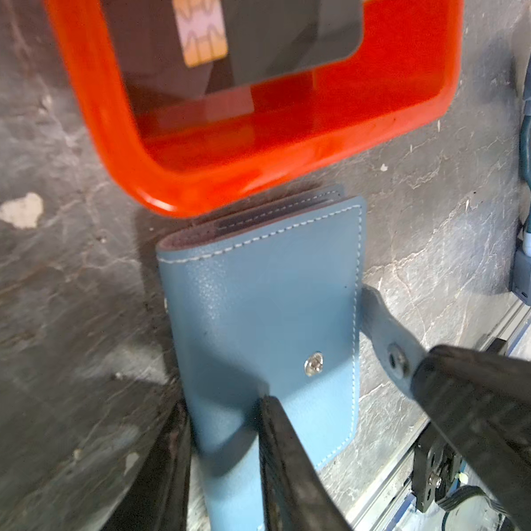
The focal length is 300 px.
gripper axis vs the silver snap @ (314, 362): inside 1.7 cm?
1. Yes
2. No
2
